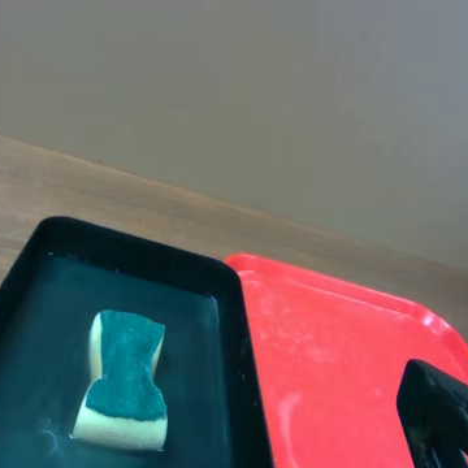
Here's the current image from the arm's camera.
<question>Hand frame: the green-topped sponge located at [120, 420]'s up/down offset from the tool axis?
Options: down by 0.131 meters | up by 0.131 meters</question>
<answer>down by 0.131 meters</answer>
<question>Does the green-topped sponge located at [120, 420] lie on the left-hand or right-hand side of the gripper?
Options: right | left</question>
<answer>left</answer>
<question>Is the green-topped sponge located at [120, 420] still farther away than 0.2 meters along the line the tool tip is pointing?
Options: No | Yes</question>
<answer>No</answer>
